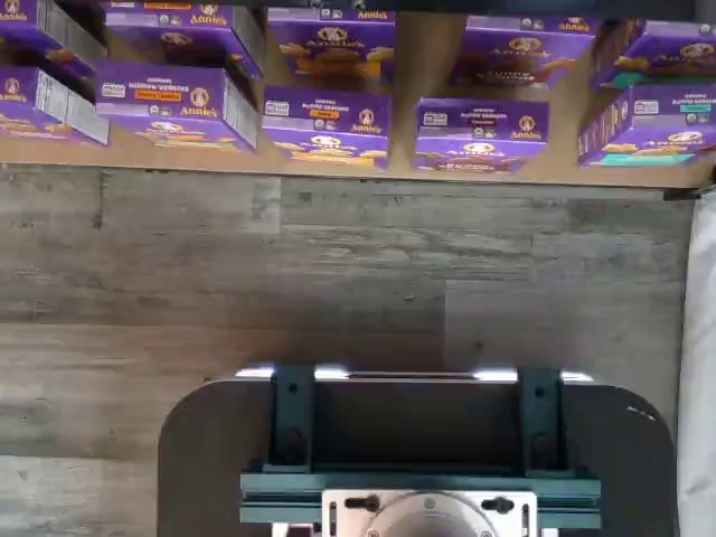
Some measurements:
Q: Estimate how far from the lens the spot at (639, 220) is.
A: 39.8 inches
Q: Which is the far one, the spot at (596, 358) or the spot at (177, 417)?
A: the spot at (596, 358)
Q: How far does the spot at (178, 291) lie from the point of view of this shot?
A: 40.9 inches
